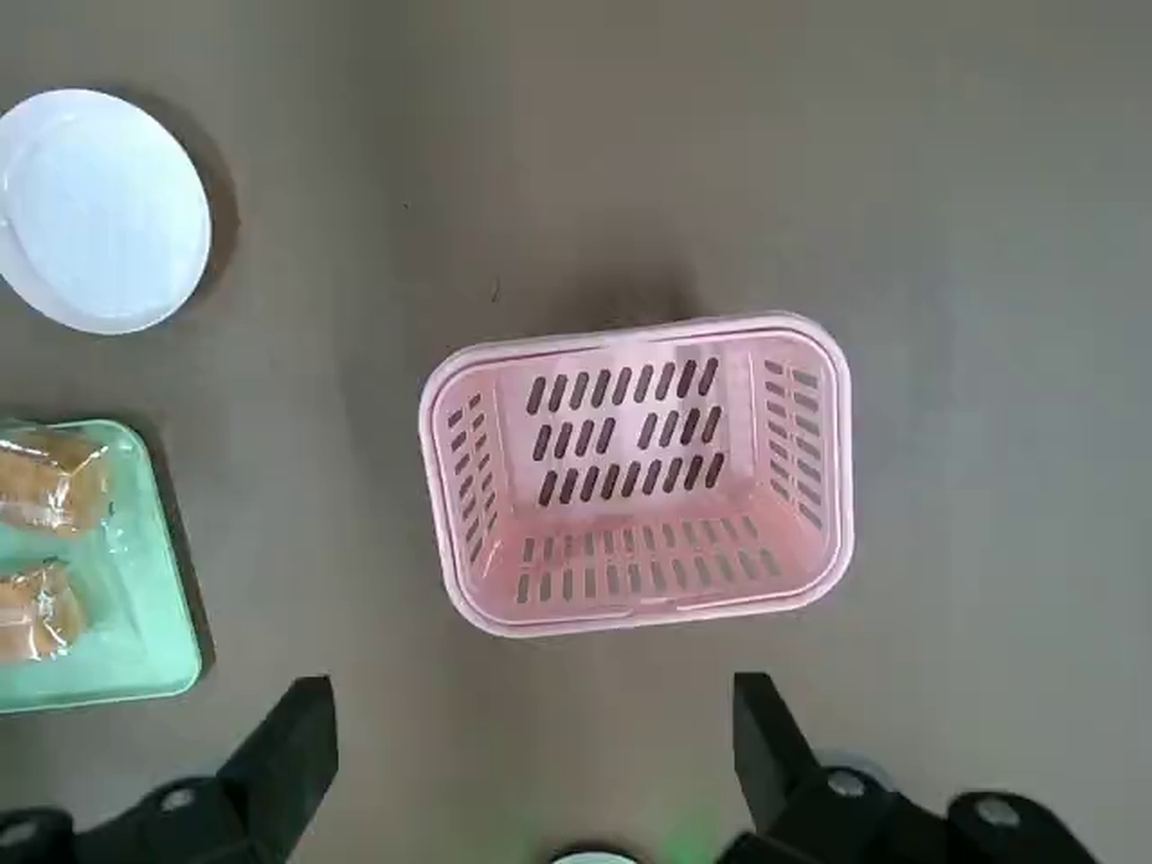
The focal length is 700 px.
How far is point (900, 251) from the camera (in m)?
0.564
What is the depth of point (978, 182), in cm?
55.2
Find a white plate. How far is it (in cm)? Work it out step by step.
Location: (105, 224)
Edge pixels: (105, 94), (105, 333)
Size in pixels = 333 - 94 = 239 px
Real size ≈ 18.6 cm
Depth = focal length × real size / size in pixels = 700 × 18.6 / 239 = 54.5 cm
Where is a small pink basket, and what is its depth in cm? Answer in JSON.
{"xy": [654, 476], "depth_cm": 61.2}
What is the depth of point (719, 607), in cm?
47.6
